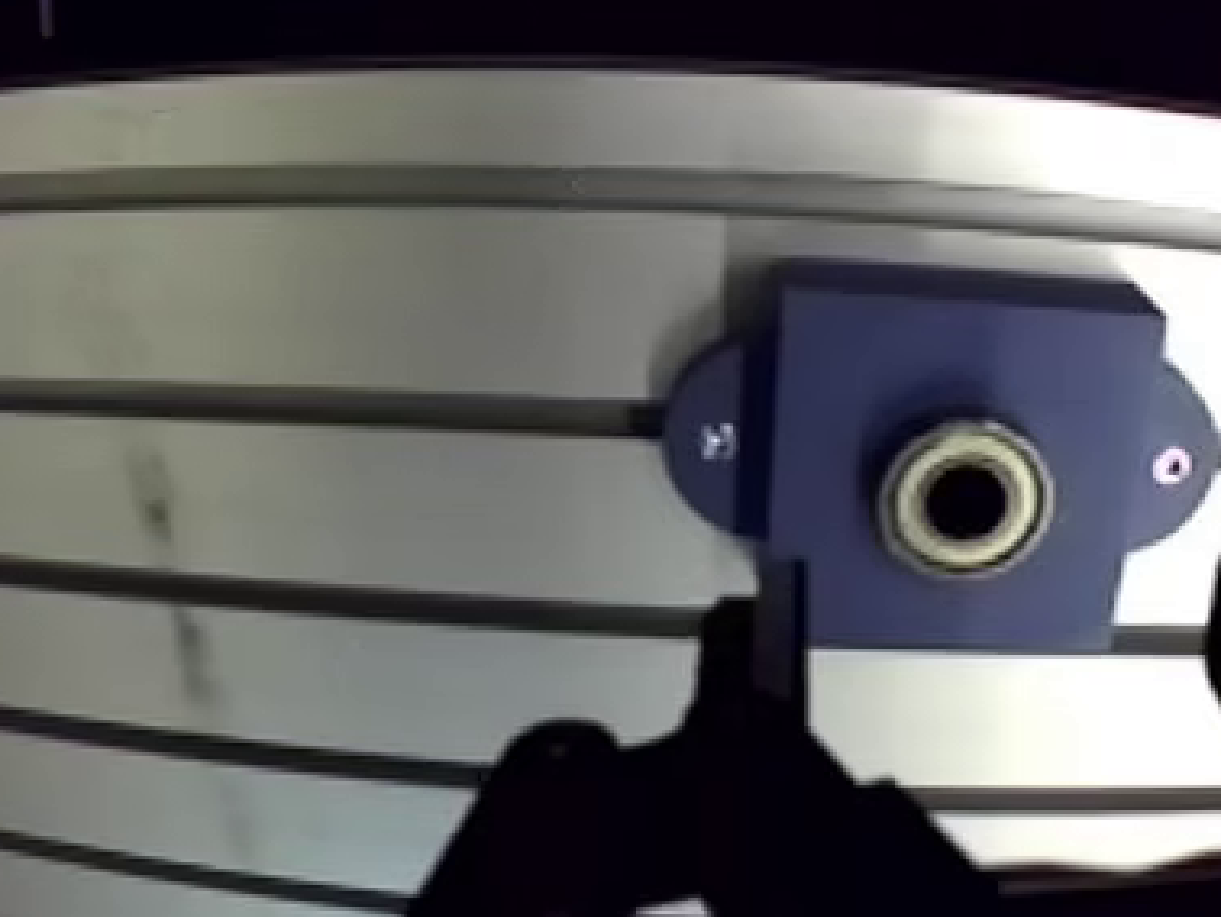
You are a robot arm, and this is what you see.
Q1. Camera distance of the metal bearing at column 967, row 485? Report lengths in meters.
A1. 0.24 meters

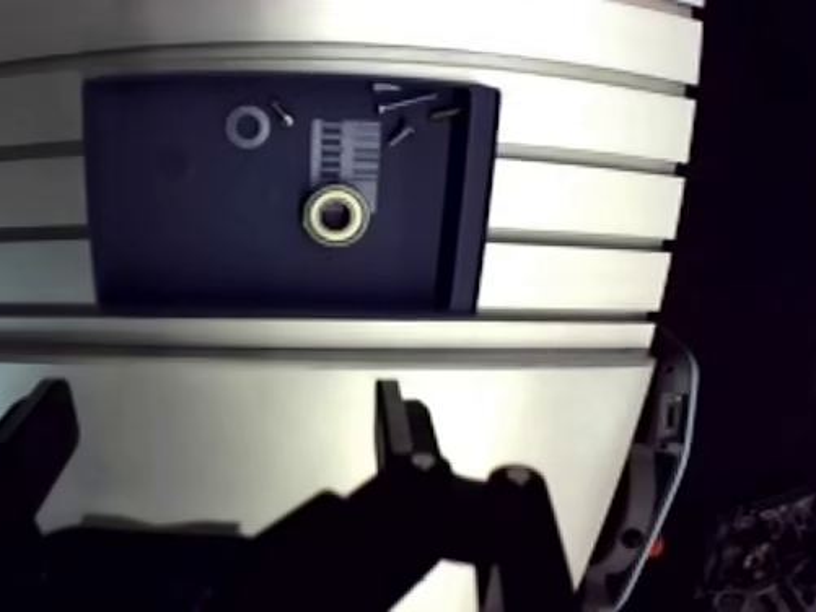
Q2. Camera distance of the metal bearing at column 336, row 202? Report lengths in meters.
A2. 0.33 meters

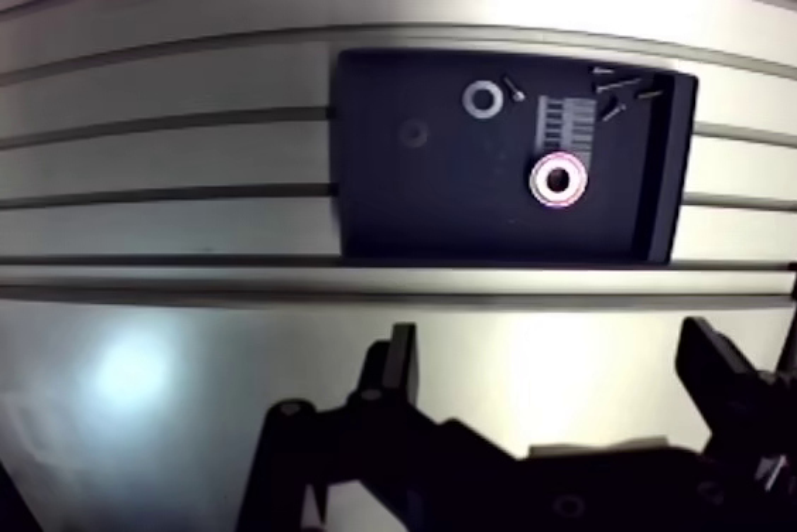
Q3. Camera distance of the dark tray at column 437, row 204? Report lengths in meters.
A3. 0.34 meters

